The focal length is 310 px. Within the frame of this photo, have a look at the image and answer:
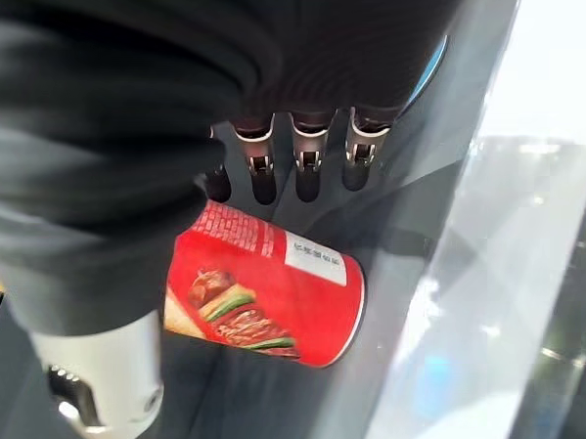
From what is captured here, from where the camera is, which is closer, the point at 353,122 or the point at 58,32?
the point at 58,32

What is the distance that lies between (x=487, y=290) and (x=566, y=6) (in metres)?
0.112

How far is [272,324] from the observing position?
121 millimetres

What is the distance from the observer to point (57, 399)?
58 mm

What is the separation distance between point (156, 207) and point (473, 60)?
6.80 inches

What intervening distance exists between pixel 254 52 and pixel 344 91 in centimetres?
3.2

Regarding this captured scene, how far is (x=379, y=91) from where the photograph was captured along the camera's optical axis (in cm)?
8.9

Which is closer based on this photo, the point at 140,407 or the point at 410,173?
the point at 140,407

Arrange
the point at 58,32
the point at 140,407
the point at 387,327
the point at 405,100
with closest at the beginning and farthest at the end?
the point at 58,32 → the point at 140,407 → the point at 405,100 → the point at 387,327

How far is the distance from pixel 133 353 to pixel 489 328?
106 mm

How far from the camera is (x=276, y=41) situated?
0.211ft

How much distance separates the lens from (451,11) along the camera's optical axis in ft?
0.221

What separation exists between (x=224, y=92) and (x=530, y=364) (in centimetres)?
11.3

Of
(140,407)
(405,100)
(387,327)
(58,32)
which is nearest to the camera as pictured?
(58,32)

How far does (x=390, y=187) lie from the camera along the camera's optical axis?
17.9 cm

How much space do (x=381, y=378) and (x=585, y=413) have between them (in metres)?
0.066

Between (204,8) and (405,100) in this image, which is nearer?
(204,8)

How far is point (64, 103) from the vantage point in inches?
1.64

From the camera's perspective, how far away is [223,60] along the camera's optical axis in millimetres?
58

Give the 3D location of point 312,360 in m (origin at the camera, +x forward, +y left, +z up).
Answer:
(0.133, -0.009, -0.062)

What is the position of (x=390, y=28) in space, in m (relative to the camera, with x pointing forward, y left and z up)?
(0.069, -0.020, 0.040)

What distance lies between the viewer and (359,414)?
0.138 m

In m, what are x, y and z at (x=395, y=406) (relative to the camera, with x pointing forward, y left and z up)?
(0.114, -0.038, -0.070)
